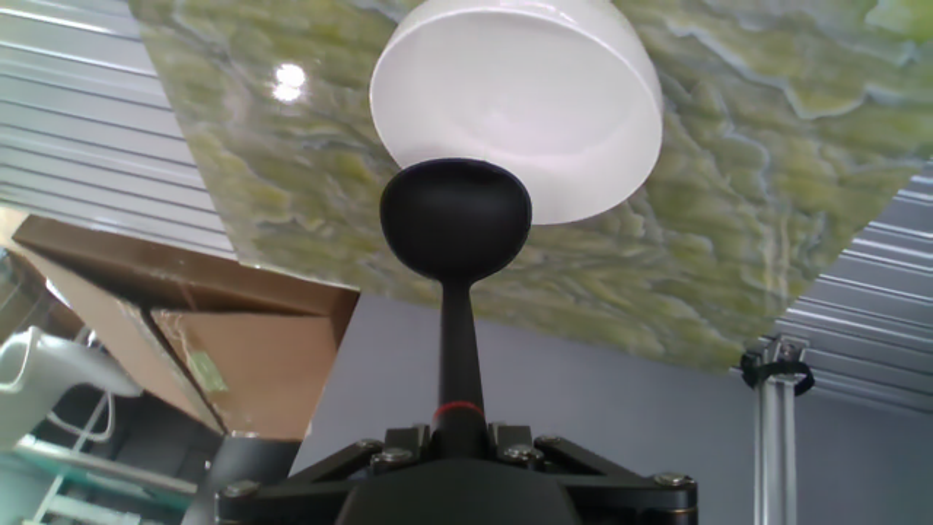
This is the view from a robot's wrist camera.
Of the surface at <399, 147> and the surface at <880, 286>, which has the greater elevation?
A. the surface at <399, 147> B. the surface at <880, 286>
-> A
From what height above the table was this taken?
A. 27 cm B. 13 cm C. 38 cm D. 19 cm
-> C
